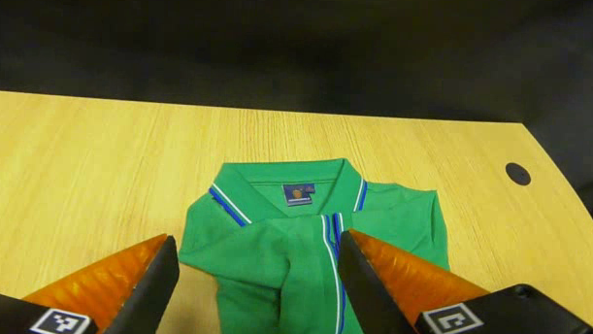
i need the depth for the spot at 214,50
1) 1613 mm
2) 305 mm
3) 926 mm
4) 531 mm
2
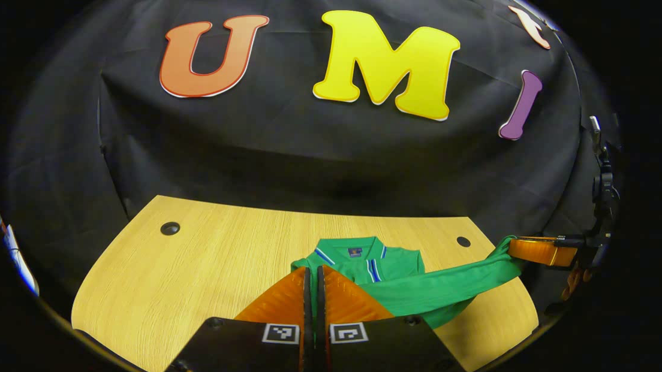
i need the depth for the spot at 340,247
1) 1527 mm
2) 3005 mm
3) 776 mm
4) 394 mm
4
